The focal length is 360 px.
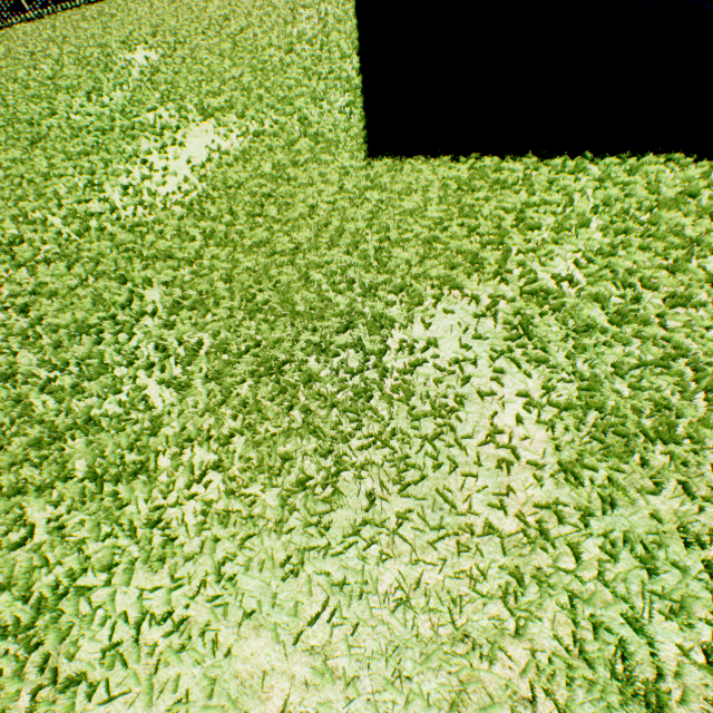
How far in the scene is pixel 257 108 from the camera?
586cm

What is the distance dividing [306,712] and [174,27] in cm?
1470

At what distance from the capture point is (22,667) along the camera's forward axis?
202cm

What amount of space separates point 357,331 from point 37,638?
282 cm

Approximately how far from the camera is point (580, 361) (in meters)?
2.55

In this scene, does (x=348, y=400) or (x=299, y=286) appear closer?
(x=348, y=400)

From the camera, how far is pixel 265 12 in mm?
9492

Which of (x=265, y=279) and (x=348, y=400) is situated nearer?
(x=348, y=400)

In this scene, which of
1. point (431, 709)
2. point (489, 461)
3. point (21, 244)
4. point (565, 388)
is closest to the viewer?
point (431, 709)

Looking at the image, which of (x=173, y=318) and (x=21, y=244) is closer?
(x=173, y=318)

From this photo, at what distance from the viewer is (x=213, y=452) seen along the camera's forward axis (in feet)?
8.46

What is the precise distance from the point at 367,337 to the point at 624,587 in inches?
86.6

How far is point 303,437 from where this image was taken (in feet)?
8.29

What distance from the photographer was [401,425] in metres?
2.51

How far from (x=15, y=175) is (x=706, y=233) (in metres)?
9.28

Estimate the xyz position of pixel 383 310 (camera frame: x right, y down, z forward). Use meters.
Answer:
(0.24, -0.40, 3.07)

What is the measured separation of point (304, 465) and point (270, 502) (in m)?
0.32

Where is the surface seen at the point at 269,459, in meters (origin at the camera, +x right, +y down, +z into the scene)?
(-0.61, 0.72, 2.48)

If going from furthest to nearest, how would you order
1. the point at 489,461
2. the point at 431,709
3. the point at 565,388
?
1. the point at 565,388
2. the point at 489,461
3. the point at 431,709

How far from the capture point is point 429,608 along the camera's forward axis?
1.88 meters

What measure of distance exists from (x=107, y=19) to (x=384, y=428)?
58.5ft

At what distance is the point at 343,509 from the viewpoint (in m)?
2.25

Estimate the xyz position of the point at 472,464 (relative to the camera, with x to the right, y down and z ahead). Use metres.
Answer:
(0.75, 0.69, 2.29)
